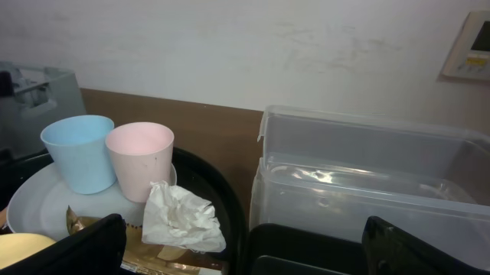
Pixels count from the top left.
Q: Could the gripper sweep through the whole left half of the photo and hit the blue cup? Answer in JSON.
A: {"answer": "yes"}
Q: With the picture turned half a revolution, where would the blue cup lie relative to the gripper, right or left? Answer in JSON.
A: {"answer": "right"}
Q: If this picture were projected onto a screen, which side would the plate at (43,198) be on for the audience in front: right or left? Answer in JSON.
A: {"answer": "left"}
